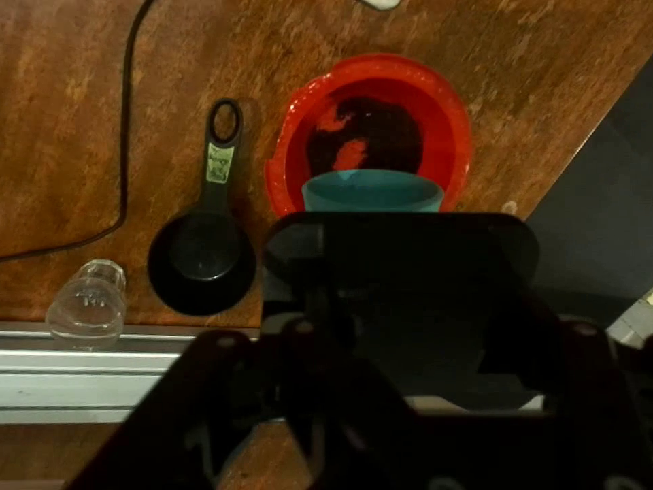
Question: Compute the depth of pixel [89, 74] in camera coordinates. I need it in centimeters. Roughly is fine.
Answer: About 33 cm

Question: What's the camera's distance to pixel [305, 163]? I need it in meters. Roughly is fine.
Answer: About 0.37 m

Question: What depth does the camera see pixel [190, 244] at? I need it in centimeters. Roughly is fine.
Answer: About 40 cm

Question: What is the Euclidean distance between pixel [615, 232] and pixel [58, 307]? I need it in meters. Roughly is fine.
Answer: About 1.56 m

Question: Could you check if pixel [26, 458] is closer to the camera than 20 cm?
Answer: No

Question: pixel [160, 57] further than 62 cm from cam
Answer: No

